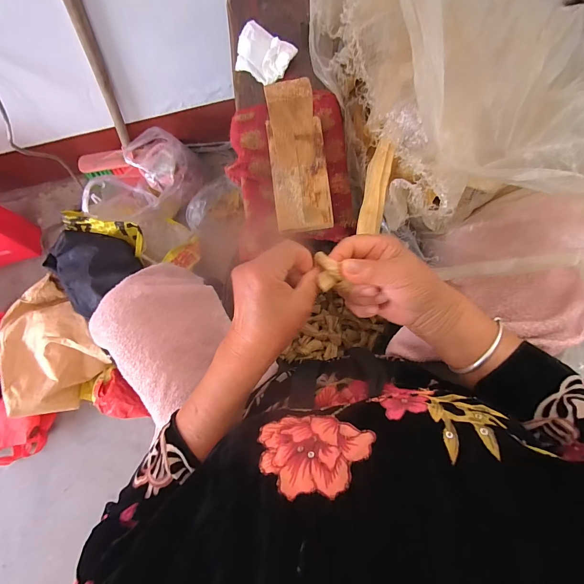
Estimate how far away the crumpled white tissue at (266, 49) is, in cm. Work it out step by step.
Opposite edges: (238, 37), (288, 66)
True size ~ 7.8 cm
Size in the image = sqrt((288 - 238)**2 + (66 - 37)**2) = 58 px
Focal length ~ 320 px
Distance from the camera = focal length * true size / size in the image = 320 * 7.8 / 58 = 43.0 cm
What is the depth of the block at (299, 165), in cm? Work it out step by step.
Opposite edges: (288, 80), (306, 232)
True size ~ 17.1 cm
Size in the image = sqrt((306 - 288)**2 + (232 - 80)**2) = 153 px
Distance from the camera = focal length * true size / size in the image = 320 * 17.1 / 153 = 35.8 cm
